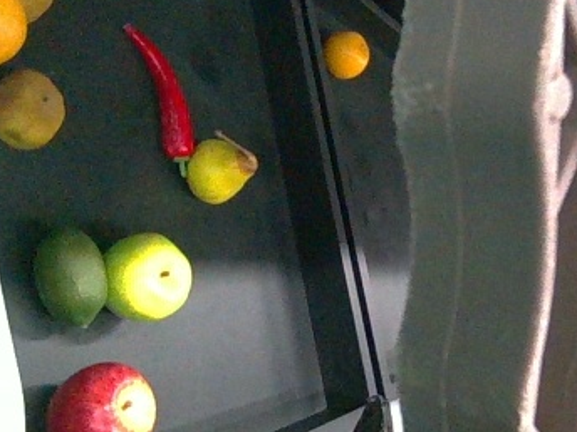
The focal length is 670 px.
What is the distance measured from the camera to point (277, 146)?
38.33 inches

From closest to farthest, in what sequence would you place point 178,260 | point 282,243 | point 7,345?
point 7,345 < point 178,260 < point 282,243

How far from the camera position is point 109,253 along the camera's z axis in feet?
1.99

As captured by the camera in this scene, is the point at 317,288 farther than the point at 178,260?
Yes

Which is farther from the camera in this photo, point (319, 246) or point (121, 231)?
point (319, 246)

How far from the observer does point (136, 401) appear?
1.733ft

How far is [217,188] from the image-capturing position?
75.5cm

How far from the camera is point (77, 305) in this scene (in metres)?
0.55

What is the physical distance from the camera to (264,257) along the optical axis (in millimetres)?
863

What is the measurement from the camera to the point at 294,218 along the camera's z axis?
37.28 inches

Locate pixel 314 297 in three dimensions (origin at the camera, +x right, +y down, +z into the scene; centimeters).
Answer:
(3.7, 11.2, 91.6)

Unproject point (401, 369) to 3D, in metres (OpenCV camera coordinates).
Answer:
(0.010, 0.014, 0.059)

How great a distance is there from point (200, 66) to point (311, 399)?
0.45m

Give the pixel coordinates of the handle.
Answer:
[499,205]

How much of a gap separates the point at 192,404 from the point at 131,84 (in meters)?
0.34

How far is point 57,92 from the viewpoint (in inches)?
23.36

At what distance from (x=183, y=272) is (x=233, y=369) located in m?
0.18

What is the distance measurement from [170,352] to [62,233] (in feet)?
0.58
